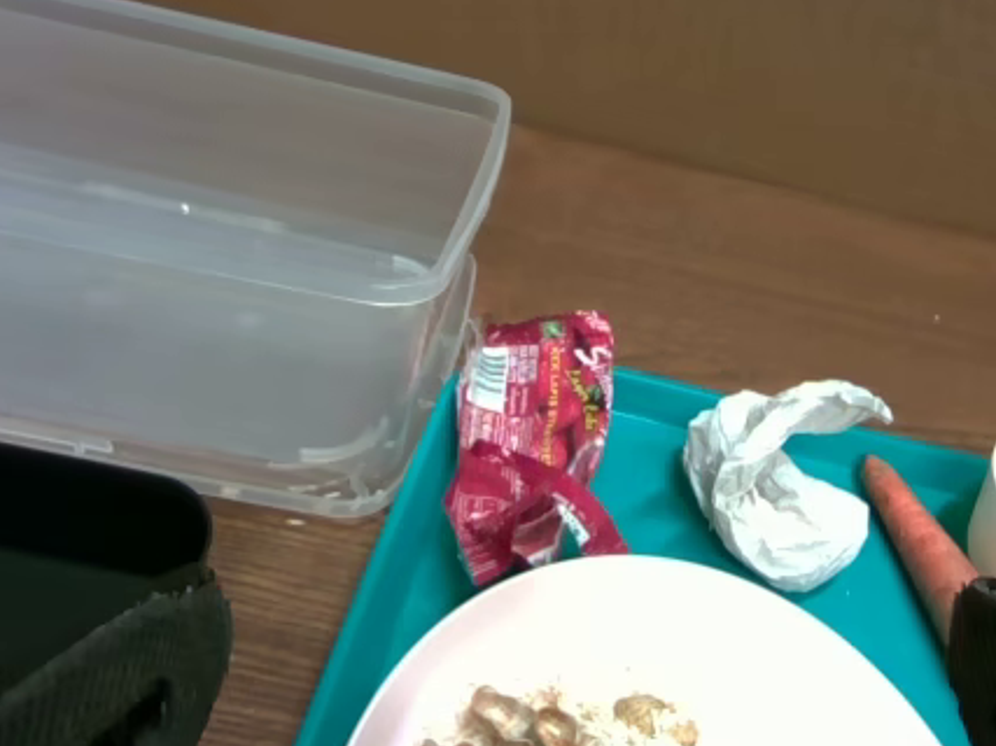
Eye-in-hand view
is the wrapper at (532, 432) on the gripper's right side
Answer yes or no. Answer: No
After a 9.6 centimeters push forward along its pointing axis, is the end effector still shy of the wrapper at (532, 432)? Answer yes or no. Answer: Yes
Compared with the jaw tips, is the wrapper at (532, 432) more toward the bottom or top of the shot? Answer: Top
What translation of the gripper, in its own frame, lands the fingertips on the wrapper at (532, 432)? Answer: Left: 2.3 centimeters; down: 9.5 centimeters; forward: 18.5 centimeters
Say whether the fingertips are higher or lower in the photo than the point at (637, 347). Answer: Lower
